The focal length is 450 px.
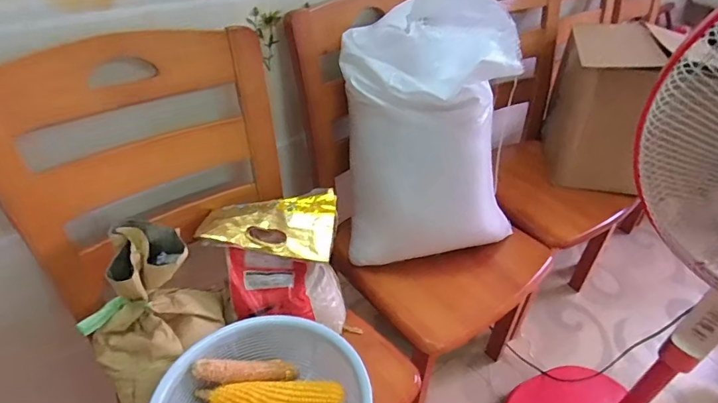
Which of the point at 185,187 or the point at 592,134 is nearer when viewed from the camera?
the point at 185,187

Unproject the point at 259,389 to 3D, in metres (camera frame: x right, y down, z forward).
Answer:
(-0.144, 0.278, 0.661)

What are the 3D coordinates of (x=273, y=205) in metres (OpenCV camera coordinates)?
(-0.145, 0.008, 0.798)

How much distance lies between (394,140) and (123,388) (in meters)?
0.583

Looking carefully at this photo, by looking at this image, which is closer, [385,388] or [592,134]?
[385,388]

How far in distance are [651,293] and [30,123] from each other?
167.1 centimetres

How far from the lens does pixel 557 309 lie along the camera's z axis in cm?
133.4

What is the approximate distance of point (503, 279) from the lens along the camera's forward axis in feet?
3.050

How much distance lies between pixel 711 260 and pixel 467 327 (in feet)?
1.425

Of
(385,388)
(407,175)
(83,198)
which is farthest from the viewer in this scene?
(407,175)

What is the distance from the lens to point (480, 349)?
1.253 meters

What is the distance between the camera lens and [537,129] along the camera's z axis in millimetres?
1411

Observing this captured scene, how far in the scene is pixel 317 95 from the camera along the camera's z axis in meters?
0.879

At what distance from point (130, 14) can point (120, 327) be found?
466mm

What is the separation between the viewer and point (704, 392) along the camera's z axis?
1.135 metres

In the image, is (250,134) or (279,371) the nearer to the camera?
(279,371)

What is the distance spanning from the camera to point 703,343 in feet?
2.315

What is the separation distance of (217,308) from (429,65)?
0.555 meters

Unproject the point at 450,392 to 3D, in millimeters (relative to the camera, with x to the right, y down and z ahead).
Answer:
(247, 513, 1167)

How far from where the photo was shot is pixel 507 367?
119.7 cm

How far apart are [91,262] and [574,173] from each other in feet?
3.687

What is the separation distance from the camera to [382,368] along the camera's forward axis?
776 mm

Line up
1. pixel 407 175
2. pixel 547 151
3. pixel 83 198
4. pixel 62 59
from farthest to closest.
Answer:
pixel 547 151 → pixel 407 175 → pixel 83 198 → pixel 62 59
